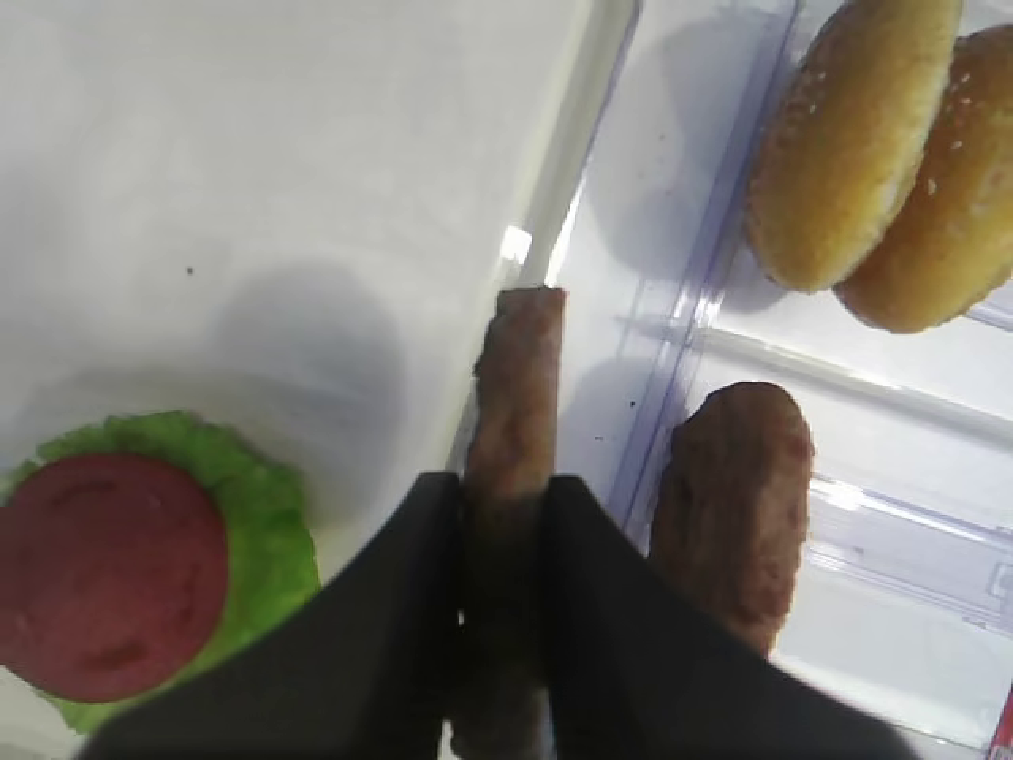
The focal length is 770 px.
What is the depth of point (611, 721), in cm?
6.0
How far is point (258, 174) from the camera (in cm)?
28.3
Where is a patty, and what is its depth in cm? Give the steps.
Position in the image: (114, 553)
Edge pixels: (113, 455), (113, 700)
Apparent size = 700 − 455 = 245 px
Real size ≈ 8.3 cm
Distance = focal length × real size / apparent size = 770 × 8.3 / 245 = 26.1 cm
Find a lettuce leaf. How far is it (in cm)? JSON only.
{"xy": [258, 494], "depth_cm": 27.0}
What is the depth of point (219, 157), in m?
0.283
